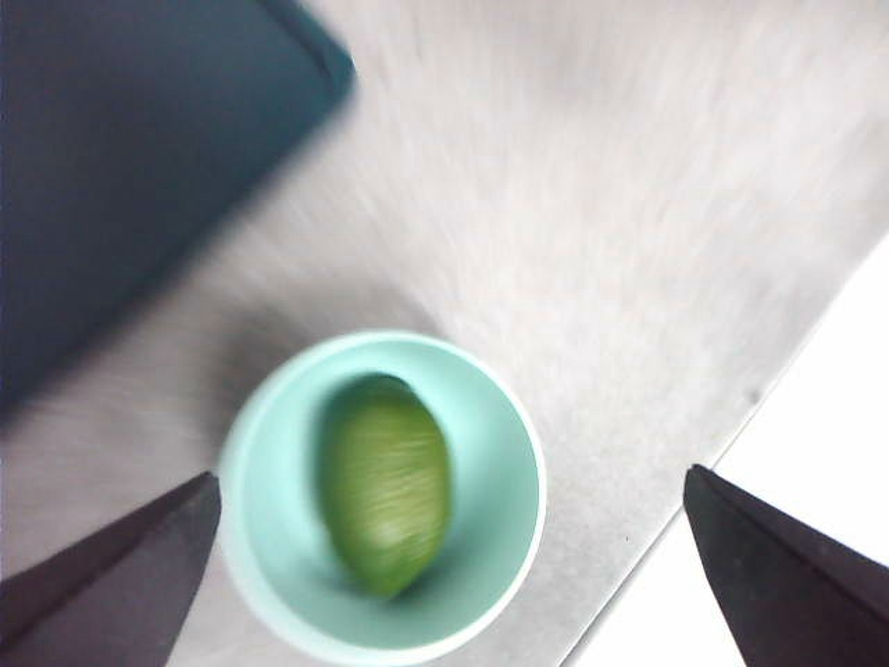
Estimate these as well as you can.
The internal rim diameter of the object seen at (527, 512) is 11.2 cm.
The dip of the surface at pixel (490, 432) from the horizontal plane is 57°.
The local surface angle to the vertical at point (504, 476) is 31°.
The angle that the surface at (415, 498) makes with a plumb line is 80°.
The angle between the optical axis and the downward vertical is 13°.
